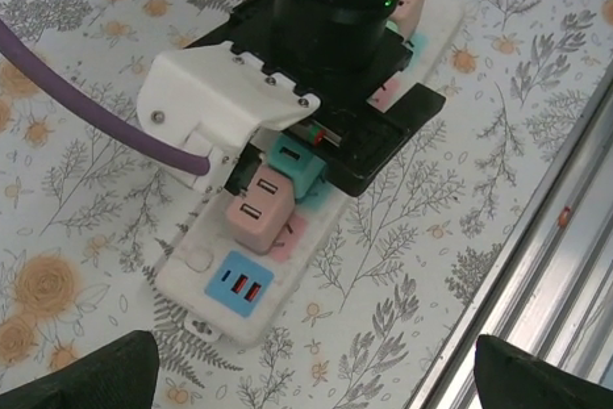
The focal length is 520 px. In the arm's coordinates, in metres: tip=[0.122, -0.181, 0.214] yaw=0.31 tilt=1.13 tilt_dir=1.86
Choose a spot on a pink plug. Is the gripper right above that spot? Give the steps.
Pink plug: at (259, 207)
Going straight down, the gripper lands at: (308, 384)
Gap right in the picture ~ -0.029 m
Gap up in the picture ~ 0.096 m
Picture right, in the arm's axes = (cos(yaw), sin(yaw)) = (cos(0.31), sin(0.31)) = (0.952, 0.305)
Picture up, in the arm's axes = (-sin(yaw), cos(yaw)) = (-0.305, 0.952)
Move = gap right * picture right + gap up * picture up = -0.029 * (0.952, 0.305) + 0.096 * (-0.305, 0.952) = (-0.057, 0.083) m
Target = tip + move = (0.122, -0.181) + (-0.057, 0.083) = (0.065, -0.098) m
Distance to move = sqrt((-0.057)**2 + 0.083**2) = 0.101 m
Lined up (within 0.02 m)? 0.101 >= 0.02, so no
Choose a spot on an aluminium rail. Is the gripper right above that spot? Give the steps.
Aluminium rail: at (579, 264)
Going straight down, the gripper lands at: (308, 384)
Gap right in the picture ~ 0.199 m
Gap up in the picture ~ 0.086 m
Picture right, in the arm's axes = (cos(yaw), sin(yaw)) = (cos(0.31), sin(0.31)) = (0.952, 0.305)
Picture up, in the arm's axes = (-sin(yaw), cos(yaw)) = (-0.305, 0.952)
Move = gap right * picture right + gap up * picture up = 0.199 * (0.952, 0.305) + 0.086 * (-0.305, 0.952) = (0.163, 0.143) m
Target = tip + move = (0.122, -0.181) + (0.163, 0.143) = (0.285, -0.038) m
Distance to move = sqrt(0.163**2 + 0.143**2) = 0.217 m
Lined up (within 0.02 m)? 0.217 >= 0.02, so no
